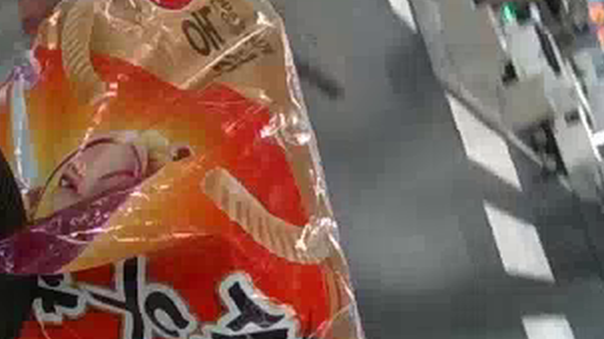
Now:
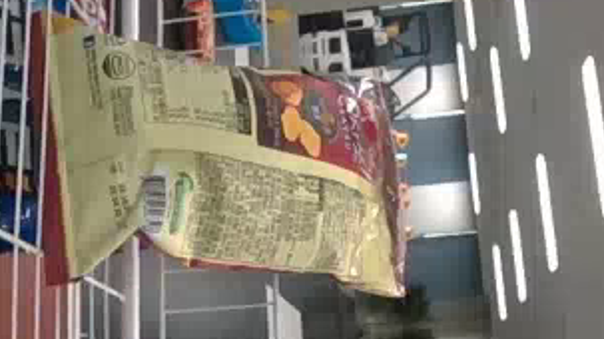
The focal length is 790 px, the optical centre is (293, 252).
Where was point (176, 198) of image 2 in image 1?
out of view
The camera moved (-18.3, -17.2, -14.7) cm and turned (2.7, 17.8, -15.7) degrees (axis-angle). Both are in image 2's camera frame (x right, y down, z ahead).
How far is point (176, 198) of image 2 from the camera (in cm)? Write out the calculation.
In image 1: out of view, so can't triangulate
Depth by eye ≈ 41.5 cm
